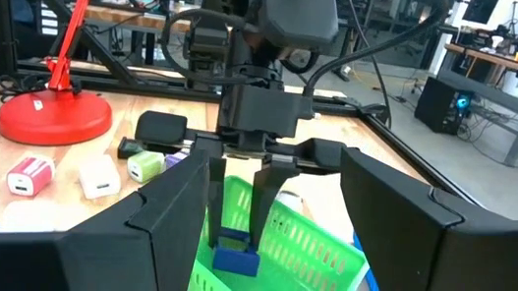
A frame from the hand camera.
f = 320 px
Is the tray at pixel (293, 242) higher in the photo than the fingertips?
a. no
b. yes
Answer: a.
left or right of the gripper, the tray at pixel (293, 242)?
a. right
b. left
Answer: a.
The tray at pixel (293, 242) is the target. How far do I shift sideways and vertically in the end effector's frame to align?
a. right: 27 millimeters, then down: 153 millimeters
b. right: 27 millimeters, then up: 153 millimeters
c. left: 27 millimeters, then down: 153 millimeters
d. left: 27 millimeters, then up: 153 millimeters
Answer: a.
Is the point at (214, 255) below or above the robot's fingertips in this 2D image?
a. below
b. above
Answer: a.
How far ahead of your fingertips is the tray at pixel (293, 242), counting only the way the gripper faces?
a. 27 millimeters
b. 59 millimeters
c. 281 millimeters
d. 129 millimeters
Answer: d.
